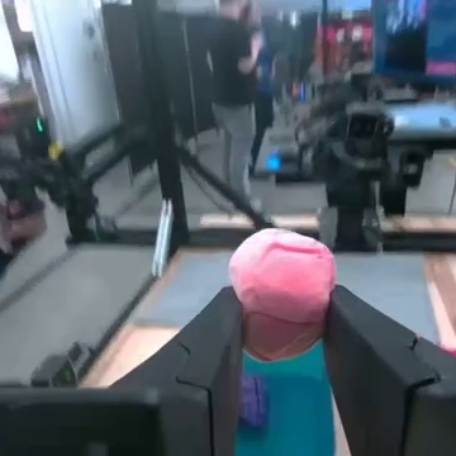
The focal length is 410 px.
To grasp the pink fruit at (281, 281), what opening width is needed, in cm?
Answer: 2.3 cm
